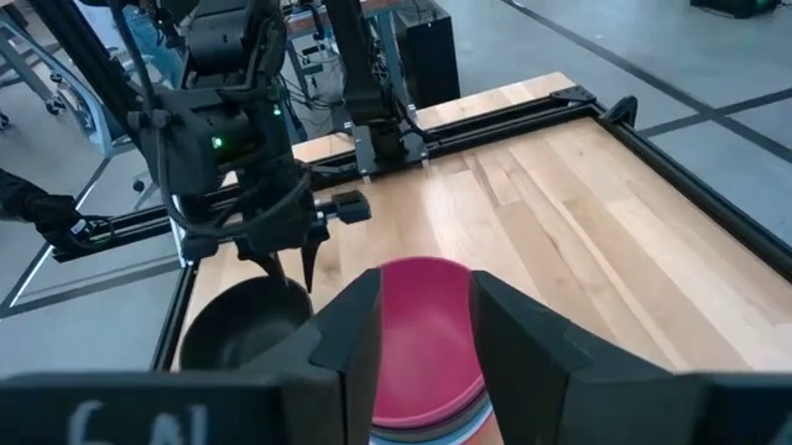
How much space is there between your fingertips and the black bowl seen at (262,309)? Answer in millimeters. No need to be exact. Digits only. 437
